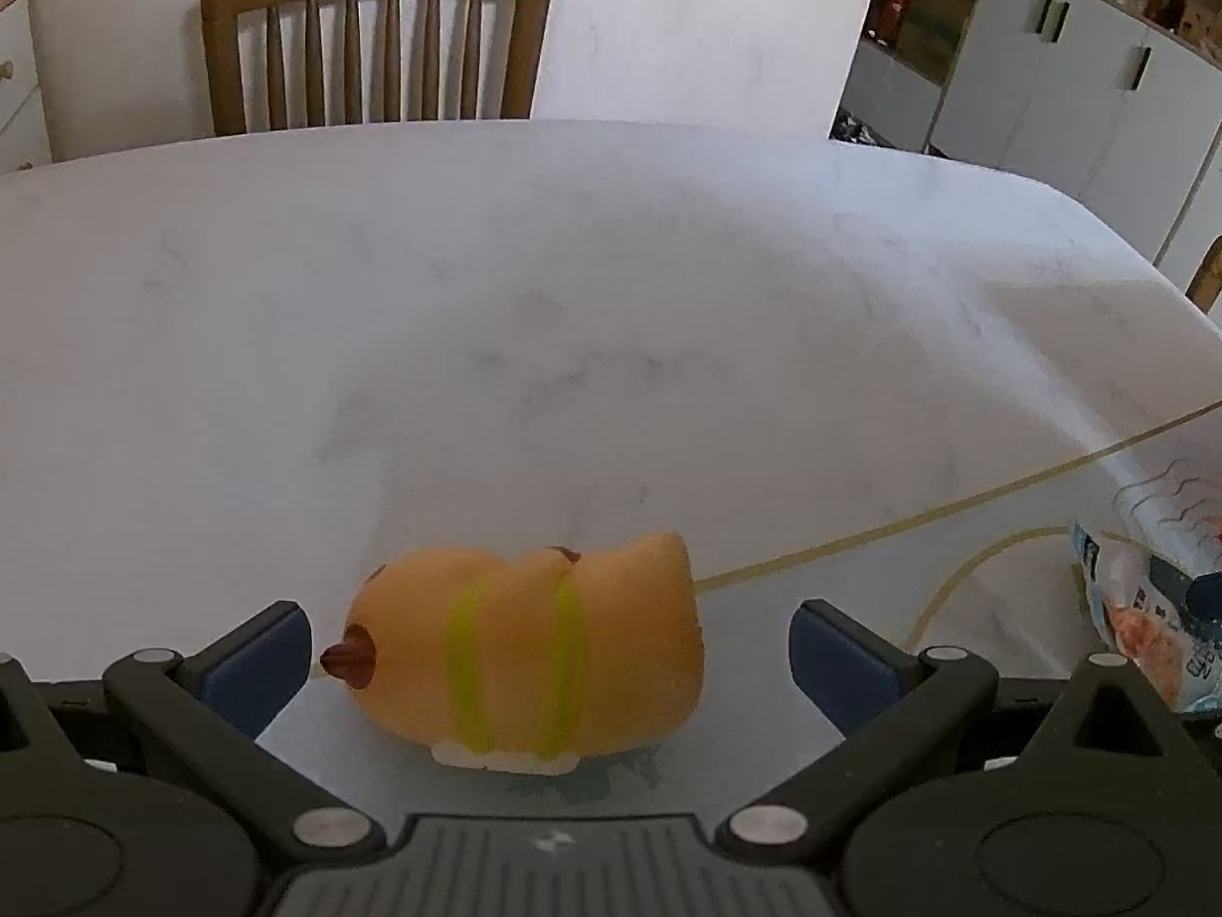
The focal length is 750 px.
What's the depth to the wooden chair? Answer in meters. A rough figure will do. Return JSON.
Answer: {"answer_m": 0.86}
Compare the depth of the orange squishy animal toy and the marble table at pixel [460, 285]; which is closer to the camera? Return JSON.
Answer: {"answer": "orange squishy animal toy"}
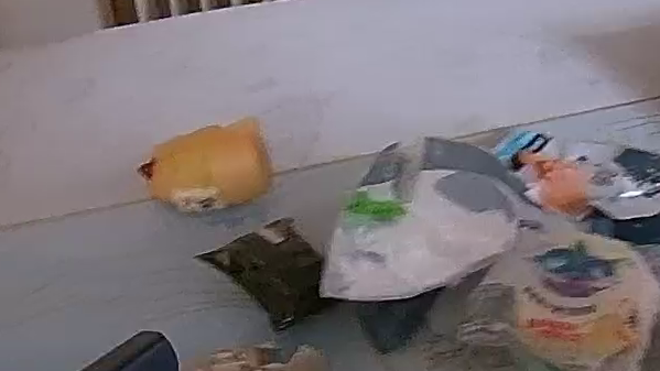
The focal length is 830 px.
What's the depth to the yellow plush toy? Answer in meters. A rough figure will do. Return JSON.
Answer: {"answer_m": 0.45}
